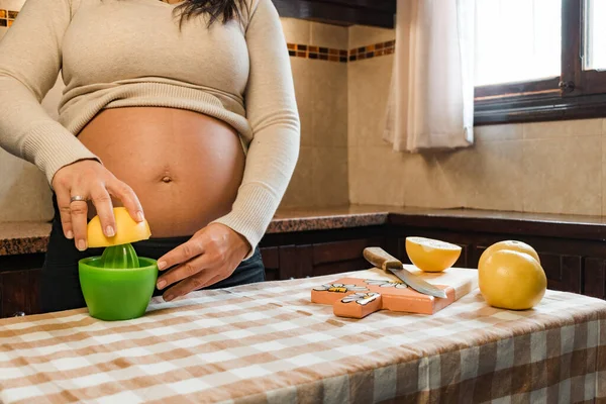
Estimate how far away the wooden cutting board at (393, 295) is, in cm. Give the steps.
Endpoints: (310, 294), (475, 286)
True span: about 22.7 cm
Span in pixels = sqrt((475 - 310)^2 + (294 - 286)^2) = 165 px
Focal length: about 650 px
Depth = focal length * true span / span in pixels = 650 * 22.7 / 165 = 89.4 cm
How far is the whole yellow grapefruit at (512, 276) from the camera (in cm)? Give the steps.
Endpoints: (478, 280), (546, 280)
True span: about 9.0 cm
Span in pixels = 546 - 478 = 68 px
Depth = focal length * true span / span in pixels = 650 * 9.0 / 68 = 86.0 cm
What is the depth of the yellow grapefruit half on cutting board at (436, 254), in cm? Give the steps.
Endpoints: (405, 245), (460, 255)
True span: about 8.9 cm
Span in pixels = sqrt((460 - 405)^2 + (255 - 245)^2) = 56 px
Depth = focal length * true span / span in pixels = 650 * 8.9 / 56 = 103.3 cm
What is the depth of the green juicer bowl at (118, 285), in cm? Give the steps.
Endpoints: (78, 275), (157, 275)
True span: about 10.0 cm
Span in pixels = 157 - 78 = 79 px
Depth = focal length * true span / span in pixels = 650 * 10.0 / 79 = 82.3 cm
